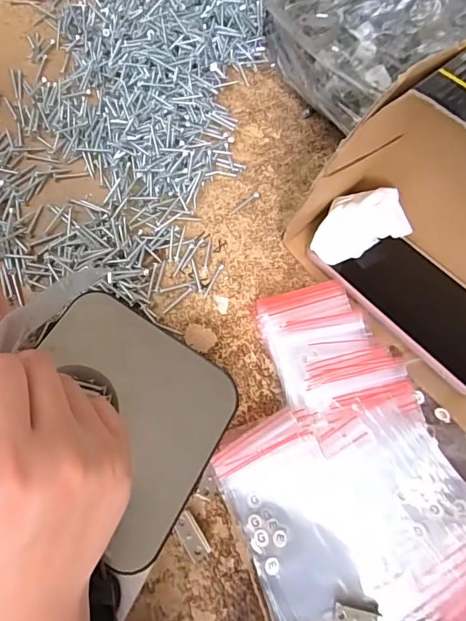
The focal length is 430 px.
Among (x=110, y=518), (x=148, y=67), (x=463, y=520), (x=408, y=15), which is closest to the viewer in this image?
(x=110, y=518)

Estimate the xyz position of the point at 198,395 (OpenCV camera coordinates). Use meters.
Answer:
(-0.029, 0.055, 0.307)

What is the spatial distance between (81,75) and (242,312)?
0.939ft

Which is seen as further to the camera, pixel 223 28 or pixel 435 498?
pixel 223 28

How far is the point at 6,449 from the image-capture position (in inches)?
5.59

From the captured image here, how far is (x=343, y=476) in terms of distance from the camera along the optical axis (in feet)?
1.145

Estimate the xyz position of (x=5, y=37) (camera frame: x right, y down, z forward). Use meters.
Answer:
(-0.246, -0.297, 0.392)

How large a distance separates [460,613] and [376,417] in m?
0.124

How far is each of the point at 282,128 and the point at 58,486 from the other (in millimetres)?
412

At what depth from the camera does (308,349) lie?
0.360m

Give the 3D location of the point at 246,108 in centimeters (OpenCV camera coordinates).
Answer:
(0.9, -22.1, 45.2)

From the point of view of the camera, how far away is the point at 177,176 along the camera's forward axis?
377 mm

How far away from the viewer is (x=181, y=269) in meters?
0.371

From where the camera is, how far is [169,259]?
1.213ft

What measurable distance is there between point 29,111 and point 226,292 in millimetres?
259

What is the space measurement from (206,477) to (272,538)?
0.058 metres

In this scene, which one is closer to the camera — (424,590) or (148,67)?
(424,590)

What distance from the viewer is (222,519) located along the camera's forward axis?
1.065 feet

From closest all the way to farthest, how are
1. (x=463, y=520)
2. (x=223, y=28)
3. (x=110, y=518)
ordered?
1. (x=110, y=518)
2. (x=463, y=520)
3. (x=223, y=28)

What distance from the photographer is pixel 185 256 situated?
1.228 ft

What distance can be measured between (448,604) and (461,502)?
6.3cm

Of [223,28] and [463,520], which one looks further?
[223,28]

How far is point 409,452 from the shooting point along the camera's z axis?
1.187 ft
